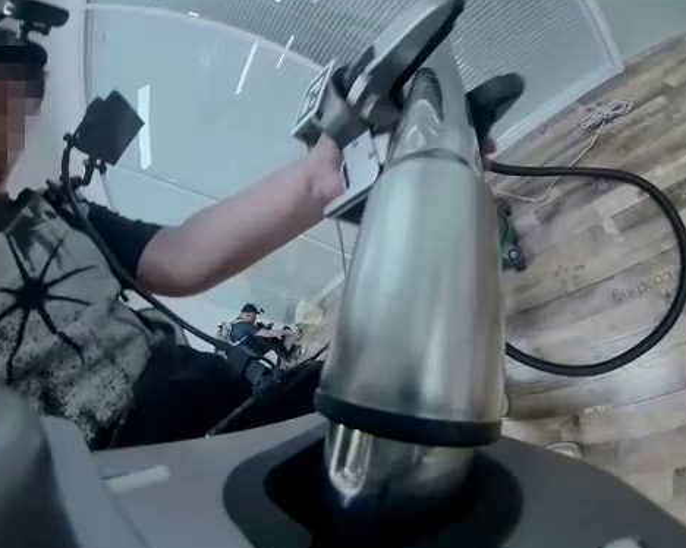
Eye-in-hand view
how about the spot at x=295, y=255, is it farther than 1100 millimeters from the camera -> Yes.
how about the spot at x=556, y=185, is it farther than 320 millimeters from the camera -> Yes.
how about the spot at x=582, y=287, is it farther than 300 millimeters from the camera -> Yes.
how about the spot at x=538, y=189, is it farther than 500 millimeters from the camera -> Yes.
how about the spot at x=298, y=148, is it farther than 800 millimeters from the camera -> Yes.
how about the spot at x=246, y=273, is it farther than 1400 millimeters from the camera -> Yes.
